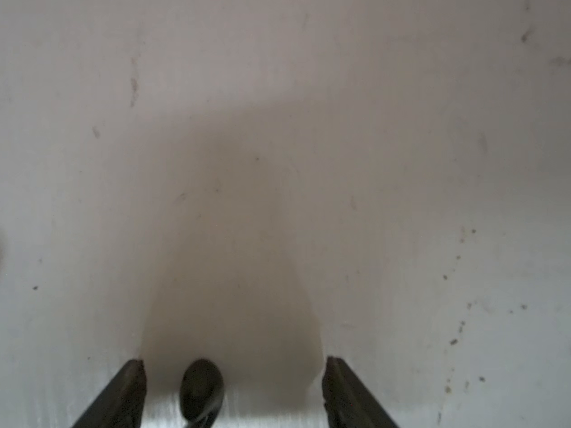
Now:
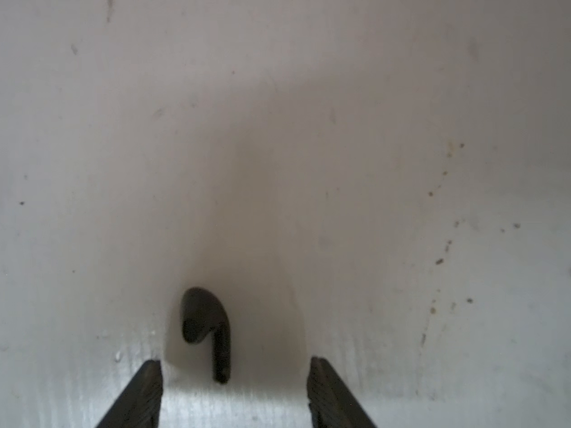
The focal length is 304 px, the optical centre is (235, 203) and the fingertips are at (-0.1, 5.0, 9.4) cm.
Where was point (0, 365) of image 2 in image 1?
out of view
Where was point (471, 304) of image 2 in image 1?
[482, 382]
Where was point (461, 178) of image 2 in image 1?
[472, 262]
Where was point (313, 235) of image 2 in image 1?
[332, 317]
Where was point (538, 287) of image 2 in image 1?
[543, 365]
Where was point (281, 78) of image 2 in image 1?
[303, 165]
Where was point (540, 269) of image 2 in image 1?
[546, 347]
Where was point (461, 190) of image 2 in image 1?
[473, 274]
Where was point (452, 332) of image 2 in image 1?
[465, 410]
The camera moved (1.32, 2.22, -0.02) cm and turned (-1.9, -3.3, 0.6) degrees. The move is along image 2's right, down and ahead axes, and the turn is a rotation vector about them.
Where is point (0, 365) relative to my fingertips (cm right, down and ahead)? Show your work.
Match in image 1: out of view, so can't triangulate
Estimated depth: about 10.3 cm
Right of the camera: about -8.0 cm
Down from the camera: about 5.2 cm
Offset = (right, down, depth) - fingertips = (-8.0, 5.2, 10.3) - (-0.1, 5.0, 9.4) = (-7.9, 0.2, 0.9) cm
Would closing now pinch that exact spot? no
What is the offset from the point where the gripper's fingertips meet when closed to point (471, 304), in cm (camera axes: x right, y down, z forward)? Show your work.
Match in image 1: (482, 382)
Lens distortion: small
Without the rotation = (482, 382) rotated by (1.9, 3.3, -0.6) degrees = (509, 374)
Parallax in y = 374 - 304 = 70 px
Pixels from centre = 374 - 203 = 171 px
Depth = (focal length * move down - pixels from centre * move ahead) / parallax = (304 * 2.22 - 171 * (-0.02)) / 70 = (674.88 - (-3.42)) / 70 = 678.3 / 70 = 9.7 cm
Right of the camera: about 7.5 cm
Down from the camera: about 3.0 cm
Offset = (right, down, depth) - fingertips = (7.5, 3.0, 9.7) - (-0.1, 5.0, 9.4) = (7.6, -2.0, 0.3) cm
Would closing now pinch that exact spot? no
